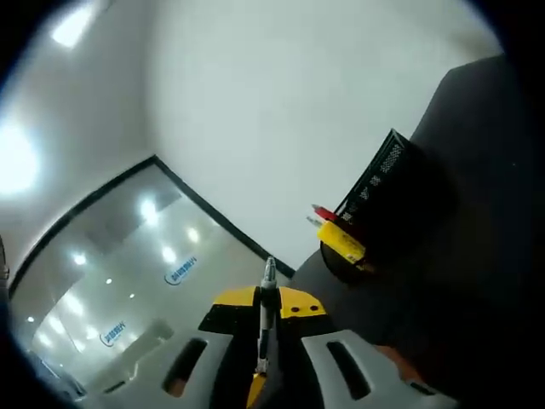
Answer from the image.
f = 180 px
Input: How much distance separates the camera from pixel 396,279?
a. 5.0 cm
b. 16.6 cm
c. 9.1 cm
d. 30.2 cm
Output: b.
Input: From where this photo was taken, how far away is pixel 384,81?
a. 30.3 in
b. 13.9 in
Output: b.
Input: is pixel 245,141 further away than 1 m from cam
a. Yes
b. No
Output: b.
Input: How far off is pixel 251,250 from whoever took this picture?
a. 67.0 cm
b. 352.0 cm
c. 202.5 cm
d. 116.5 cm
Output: d.
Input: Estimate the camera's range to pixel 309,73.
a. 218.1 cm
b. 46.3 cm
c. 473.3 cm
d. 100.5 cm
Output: b.
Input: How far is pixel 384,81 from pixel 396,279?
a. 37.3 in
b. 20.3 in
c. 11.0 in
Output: b.
